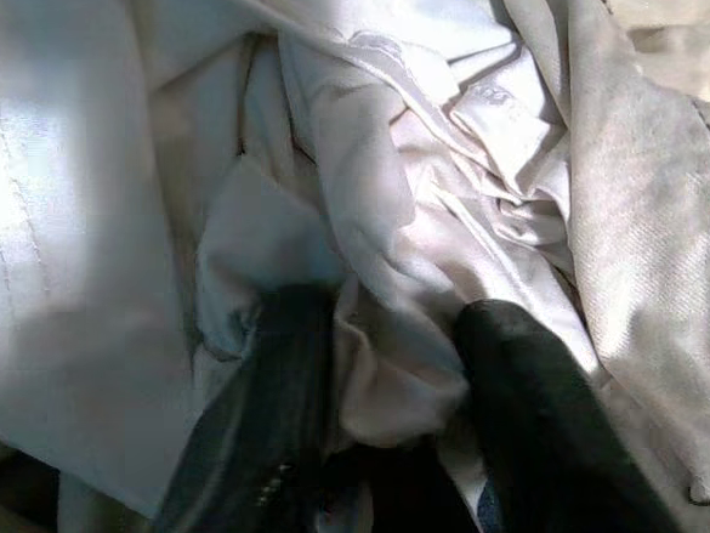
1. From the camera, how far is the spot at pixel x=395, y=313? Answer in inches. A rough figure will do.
The depth is 3 inches.
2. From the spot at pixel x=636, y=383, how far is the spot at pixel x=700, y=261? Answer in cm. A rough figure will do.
Approximately 3 centimetres.
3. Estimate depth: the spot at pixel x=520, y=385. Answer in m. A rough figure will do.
The depth is 0.07 metres.
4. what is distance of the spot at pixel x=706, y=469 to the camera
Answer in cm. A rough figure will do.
It's roughly 9 centimetres from the lens.
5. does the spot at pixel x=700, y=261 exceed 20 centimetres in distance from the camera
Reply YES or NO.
NO
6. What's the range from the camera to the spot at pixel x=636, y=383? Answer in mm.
Looks like 100 millimetres.
